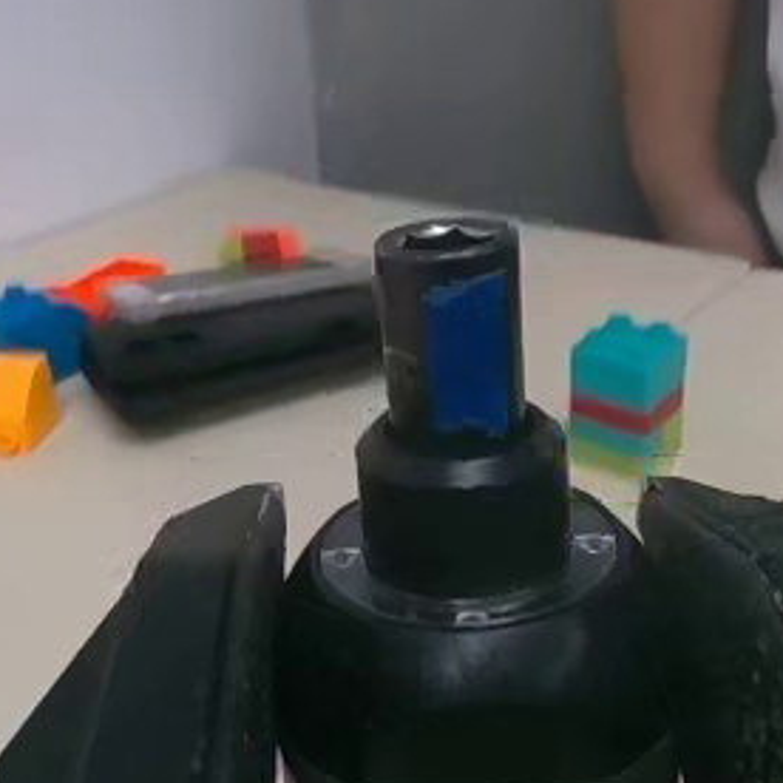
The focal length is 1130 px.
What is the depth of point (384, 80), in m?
0.910
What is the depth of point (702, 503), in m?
0.088
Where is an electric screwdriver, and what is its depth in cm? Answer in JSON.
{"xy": [478, 665], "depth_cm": 8.1}
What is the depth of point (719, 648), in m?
0.079
